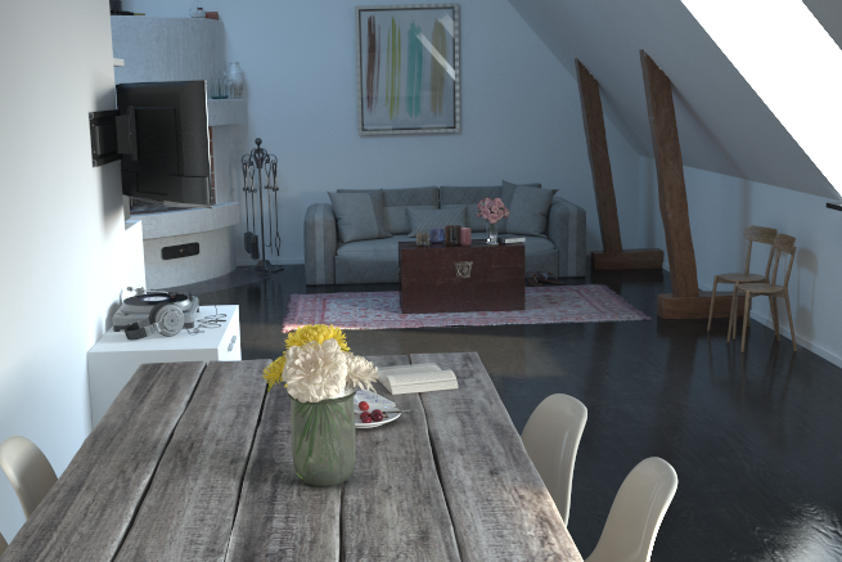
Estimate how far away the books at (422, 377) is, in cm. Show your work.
Edges: (379, 381), (454, 374)
Physical span ≈ 23.0 cm
Span in pixels = √((454 - 379)² + (381 - 374)²) = 75 px
Focal length ≈ 1140 px
Depth = focal length × physical span / span in pixels = 1140 × 23.0 / 75 = 349.6 cm
